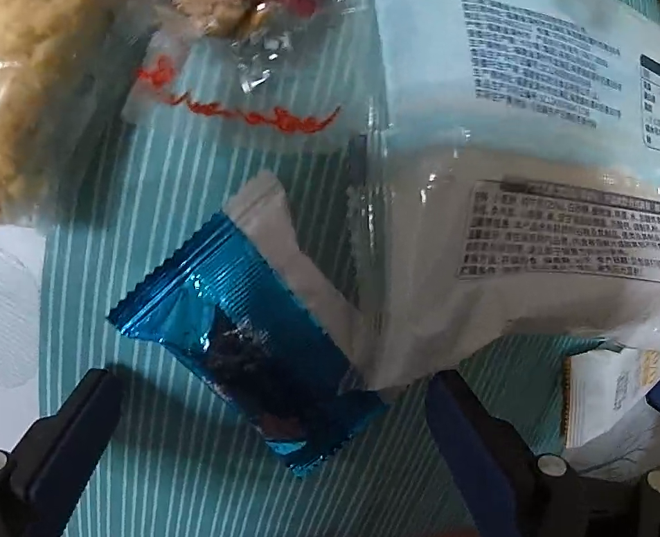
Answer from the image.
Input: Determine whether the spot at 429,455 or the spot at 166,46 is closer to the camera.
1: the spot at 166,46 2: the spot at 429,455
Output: 1
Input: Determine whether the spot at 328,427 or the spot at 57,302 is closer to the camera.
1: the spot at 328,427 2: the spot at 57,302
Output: 2
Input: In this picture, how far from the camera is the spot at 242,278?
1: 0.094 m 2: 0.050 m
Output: 1
